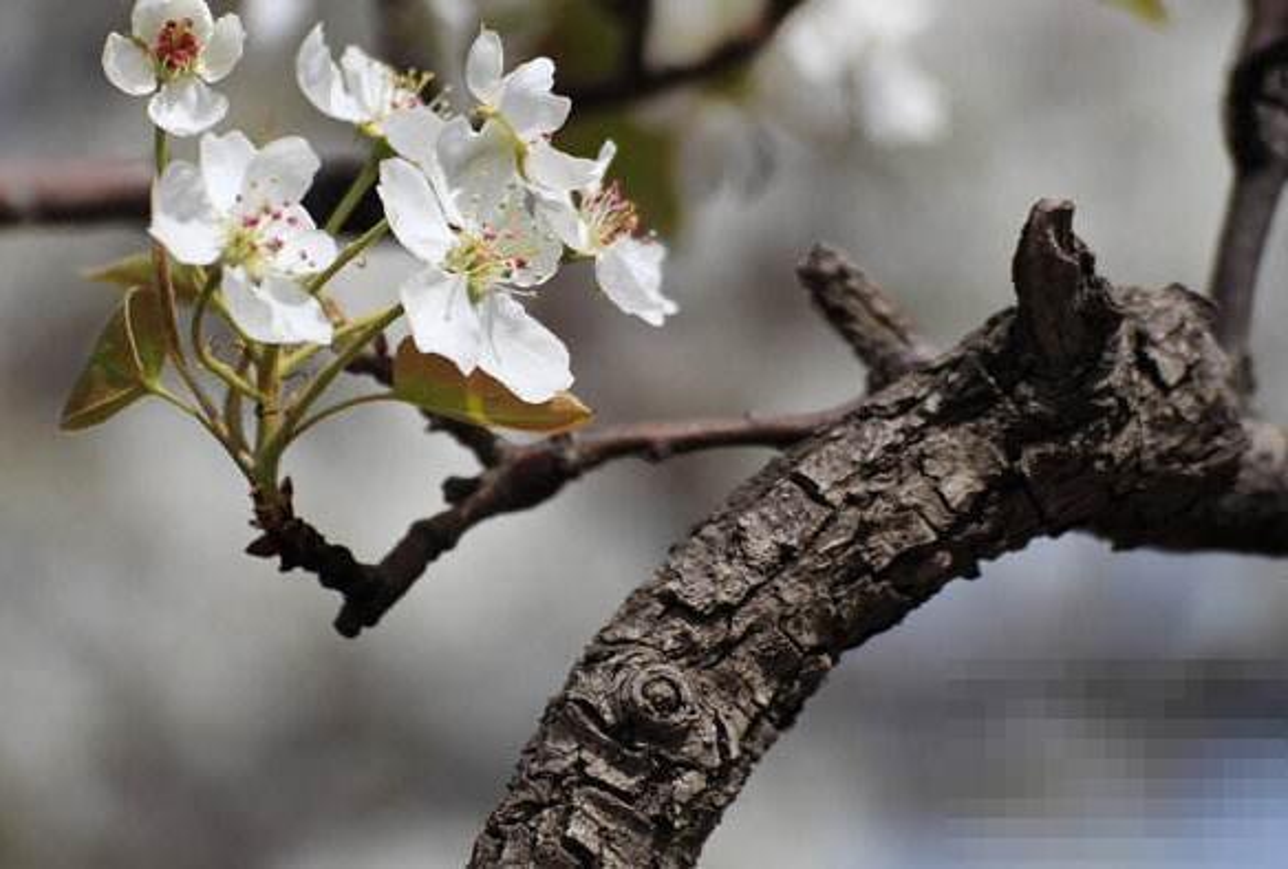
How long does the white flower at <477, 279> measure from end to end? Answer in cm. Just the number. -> 3.2
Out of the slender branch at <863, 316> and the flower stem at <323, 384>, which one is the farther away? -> slender branch
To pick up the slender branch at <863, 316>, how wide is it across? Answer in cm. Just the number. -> 0.9
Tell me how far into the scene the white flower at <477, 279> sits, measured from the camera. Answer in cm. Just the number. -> 37.7
